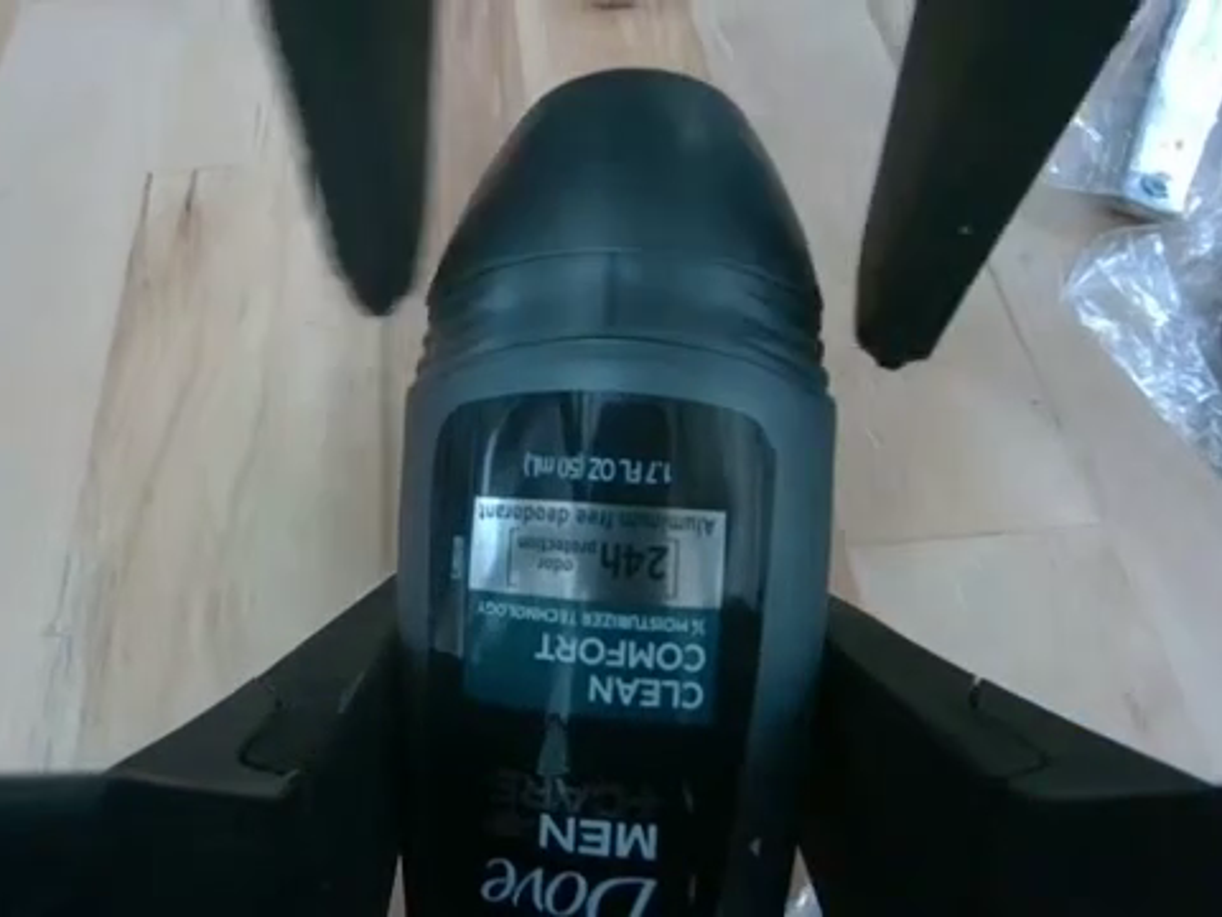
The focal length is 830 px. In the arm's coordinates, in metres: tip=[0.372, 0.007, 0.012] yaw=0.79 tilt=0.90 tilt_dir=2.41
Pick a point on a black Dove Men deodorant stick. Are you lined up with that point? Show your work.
Black Dove Men deodorant stick: at (619, 485)
Going straight down, the gripper lands at: (601, 609)
Error right in the picture ≈ 0.001 m
Error up in the picture ≈ -0.004 m
Picture right, in the arm's axes = (cos(yaw), sin(yaw)) = (cos(0.79), sin(0.79)) = (0.704, 0.710)
Picture up, in the arm's axes = (-sin(yaw), cos(yaw)) = (-0.710, 0.704)
Move = error right · picture right + error up · picture up = 0.001 · (0.704, 0.710) + (-0.004) · (-0.710, 0.704) = (0.004, -0.002) m
New position = tip + move = (0.372, 0.007) + (0.004, -0.002) = (0.376, 0.005) m
Length of the move = √(0.004² + (-0.002)²) = 0.004 m
Lined up (within 0.02 m)? 0.004 < 0.02, so yes
